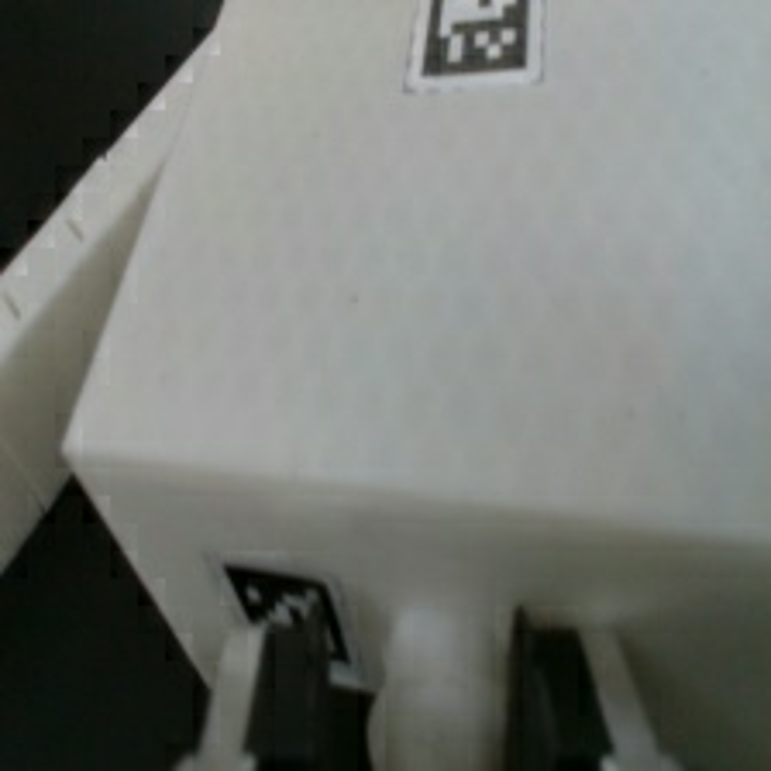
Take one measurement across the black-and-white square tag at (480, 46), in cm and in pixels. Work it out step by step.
Actual span ≈ 2.4 cm
Endpoints: (414, 46), (542, 46)
Span in pixels = 542 − 414 = 128 px
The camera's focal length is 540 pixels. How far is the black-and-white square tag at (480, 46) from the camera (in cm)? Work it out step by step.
Depth = focal length × actual span / span in pixels = 540 × 2.4 / 128 = 10.1 cm
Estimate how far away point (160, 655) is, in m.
0.14
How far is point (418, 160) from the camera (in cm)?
9.5
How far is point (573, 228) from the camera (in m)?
0.08
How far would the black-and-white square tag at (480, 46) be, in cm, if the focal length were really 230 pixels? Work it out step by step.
Depth = focal length × actual span / span in pixels = 230 × 2.4 / 128 = 4.3 cm
